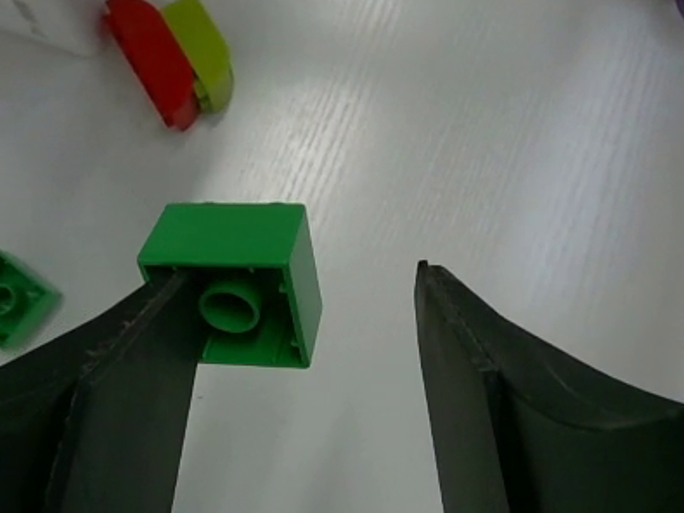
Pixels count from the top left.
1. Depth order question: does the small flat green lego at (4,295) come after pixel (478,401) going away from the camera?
yes
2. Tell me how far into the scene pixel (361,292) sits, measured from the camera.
~33.0 centimeters
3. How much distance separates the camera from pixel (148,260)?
~13.8 centimeters
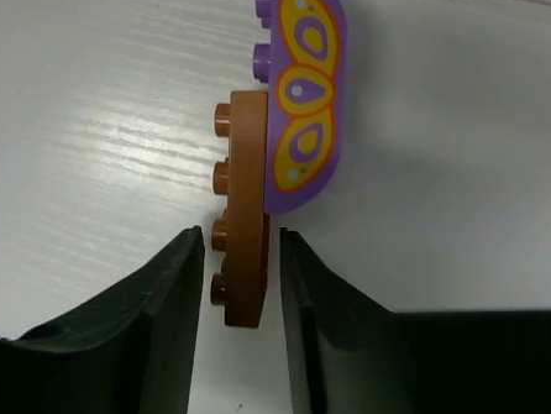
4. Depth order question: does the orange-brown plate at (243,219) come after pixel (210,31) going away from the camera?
no
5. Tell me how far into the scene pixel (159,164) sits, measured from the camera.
~15.6 centimeters
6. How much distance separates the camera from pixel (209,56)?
~14.9 centimeters
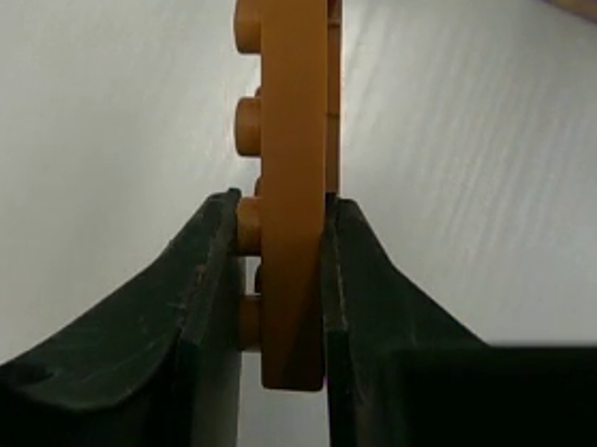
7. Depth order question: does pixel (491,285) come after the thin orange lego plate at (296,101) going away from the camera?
yes
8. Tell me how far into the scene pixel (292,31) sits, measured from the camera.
~11.8 centimeters
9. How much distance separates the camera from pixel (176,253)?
~11.6 centimeters
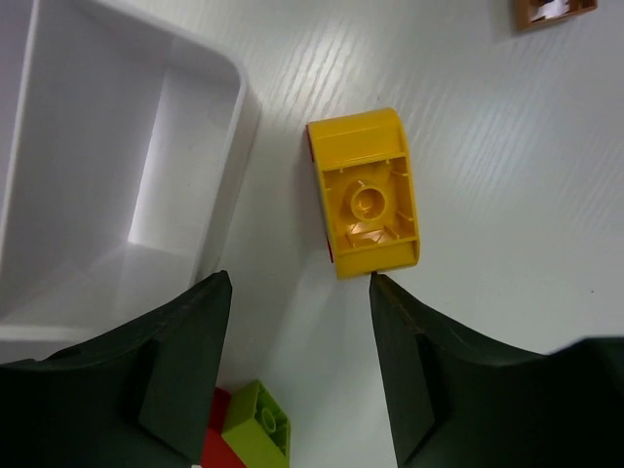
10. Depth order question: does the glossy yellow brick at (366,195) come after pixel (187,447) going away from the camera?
yes
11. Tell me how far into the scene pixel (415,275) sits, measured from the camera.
~20.5 centimeters
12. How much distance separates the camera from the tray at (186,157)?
~18.3 centimeters
